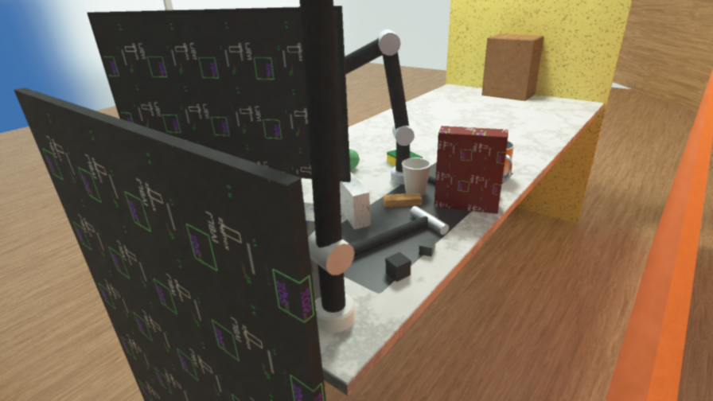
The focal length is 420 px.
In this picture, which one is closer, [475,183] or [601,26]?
[475,183]

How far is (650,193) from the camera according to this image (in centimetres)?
242.3

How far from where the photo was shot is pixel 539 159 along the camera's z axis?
4.460 feet

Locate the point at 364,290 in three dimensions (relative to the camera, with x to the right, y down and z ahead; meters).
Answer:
(0.015, 0.176, 0.831)

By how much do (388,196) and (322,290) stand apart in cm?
47.3

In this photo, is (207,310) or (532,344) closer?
(207,310)

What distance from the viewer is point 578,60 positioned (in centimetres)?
187.5

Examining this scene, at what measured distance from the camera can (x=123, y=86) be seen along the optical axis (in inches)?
39.19

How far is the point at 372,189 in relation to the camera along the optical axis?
121.6cm

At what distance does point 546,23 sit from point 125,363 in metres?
2.195

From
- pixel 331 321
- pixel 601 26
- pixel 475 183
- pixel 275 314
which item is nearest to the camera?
pixel 275 314

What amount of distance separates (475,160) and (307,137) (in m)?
0.406

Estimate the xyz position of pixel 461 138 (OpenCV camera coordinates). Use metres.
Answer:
(0.249, -0.147, 1.004)

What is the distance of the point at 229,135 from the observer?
38.63 inches

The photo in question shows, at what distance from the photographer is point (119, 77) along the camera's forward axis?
0.987 metres

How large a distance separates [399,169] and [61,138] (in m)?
0.803

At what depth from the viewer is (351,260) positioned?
2.264ft
